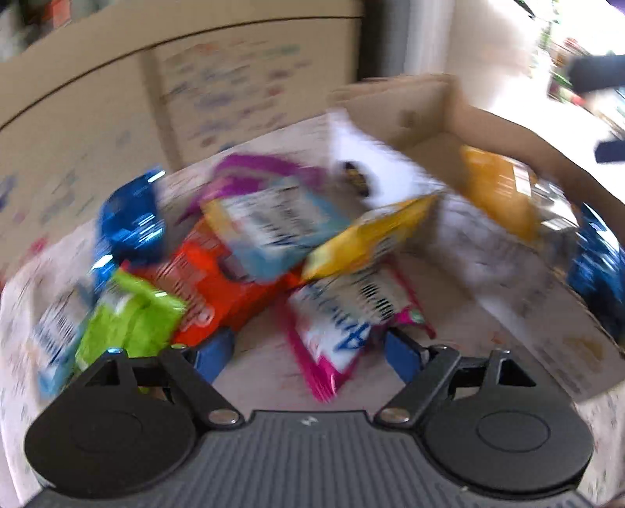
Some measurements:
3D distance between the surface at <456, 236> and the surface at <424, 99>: 18.1 cm
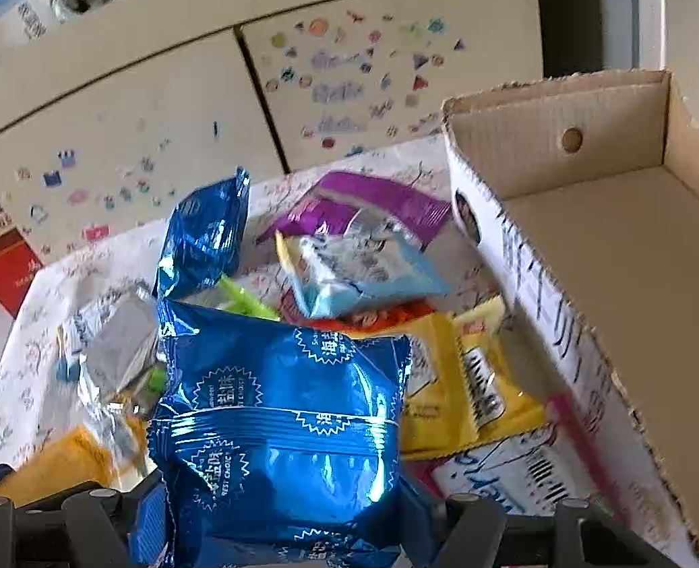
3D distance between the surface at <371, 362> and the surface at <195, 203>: 24.9 cm
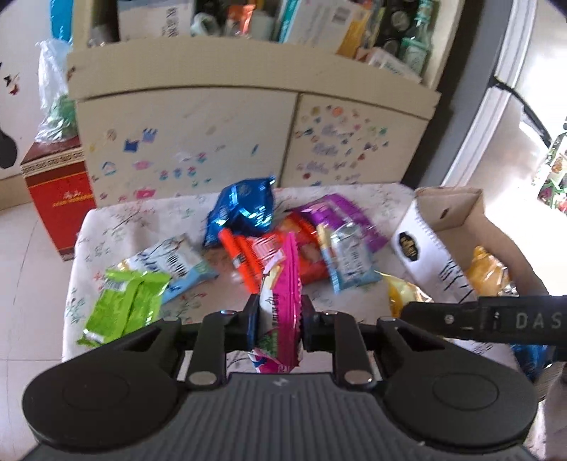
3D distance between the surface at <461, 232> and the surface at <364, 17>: 36.8 cm
